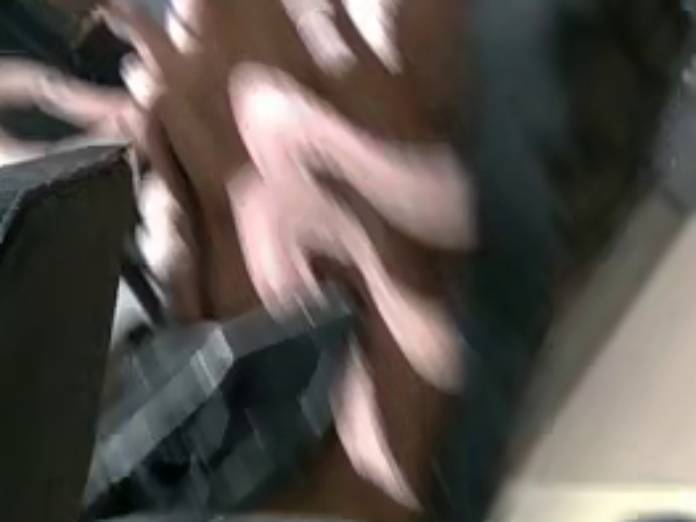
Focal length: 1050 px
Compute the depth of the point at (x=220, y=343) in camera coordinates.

170 mm

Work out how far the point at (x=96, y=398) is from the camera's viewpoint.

91 mm

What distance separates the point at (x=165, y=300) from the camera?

196 mm

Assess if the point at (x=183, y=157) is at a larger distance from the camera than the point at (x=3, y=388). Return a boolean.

true

